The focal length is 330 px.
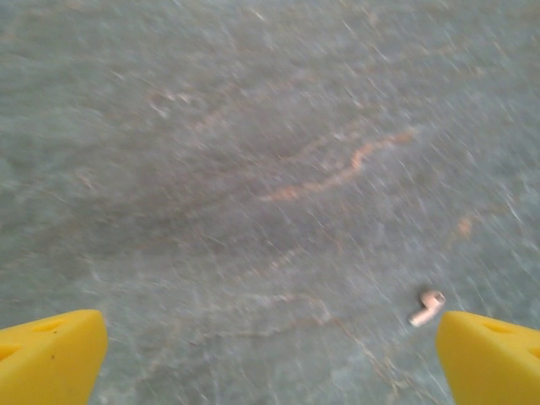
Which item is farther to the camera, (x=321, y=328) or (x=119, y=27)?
(x=119, y=27)

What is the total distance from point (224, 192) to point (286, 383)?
0.477 ft

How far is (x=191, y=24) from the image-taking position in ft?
1.088

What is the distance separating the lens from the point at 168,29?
1.060 feet

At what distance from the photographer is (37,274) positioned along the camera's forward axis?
0.220 meters

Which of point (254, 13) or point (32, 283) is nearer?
point (32, 283)

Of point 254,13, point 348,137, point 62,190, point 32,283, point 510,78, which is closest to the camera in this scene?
point 32,283

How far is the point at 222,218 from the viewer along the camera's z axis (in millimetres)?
259

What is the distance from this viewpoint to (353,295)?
0.834ft

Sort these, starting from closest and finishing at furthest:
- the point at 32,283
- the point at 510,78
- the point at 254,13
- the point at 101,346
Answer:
the point at 101,346, the point at 32,283, the point at 254,13, the point at 510,78

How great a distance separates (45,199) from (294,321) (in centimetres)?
20.1

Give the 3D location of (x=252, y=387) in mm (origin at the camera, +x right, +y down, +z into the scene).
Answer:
(-9, 122, 218)

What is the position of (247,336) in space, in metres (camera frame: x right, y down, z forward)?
(-0.013, 0.092, 0.229)

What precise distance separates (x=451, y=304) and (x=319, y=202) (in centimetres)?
13.4

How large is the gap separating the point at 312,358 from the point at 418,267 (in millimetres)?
117

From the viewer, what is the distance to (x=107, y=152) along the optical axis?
26.2 cm

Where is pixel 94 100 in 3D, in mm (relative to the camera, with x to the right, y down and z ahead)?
(-144, -87, 278)

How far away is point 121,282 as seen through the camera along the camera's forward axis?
228 mm

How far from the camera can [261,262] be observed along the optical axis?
25.1 centimetres

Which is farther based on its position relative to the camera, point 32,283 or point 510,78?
point 510,78

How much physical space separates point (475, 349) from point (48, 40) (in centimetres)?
37.1

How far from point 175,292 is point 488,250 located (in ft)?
0.886

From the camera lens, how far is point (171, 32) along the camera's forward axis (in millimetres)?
323
